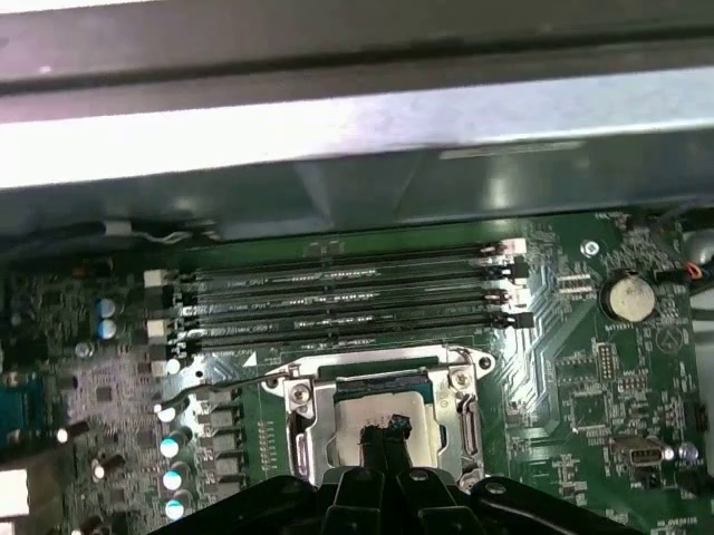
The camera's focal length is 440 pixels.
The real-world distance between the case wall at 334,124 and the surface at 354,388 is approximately 15.9 cm.
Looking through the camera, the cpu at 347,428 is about 18.7 cm away.
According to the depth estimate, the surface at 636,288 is 19.4 cm from the camera.
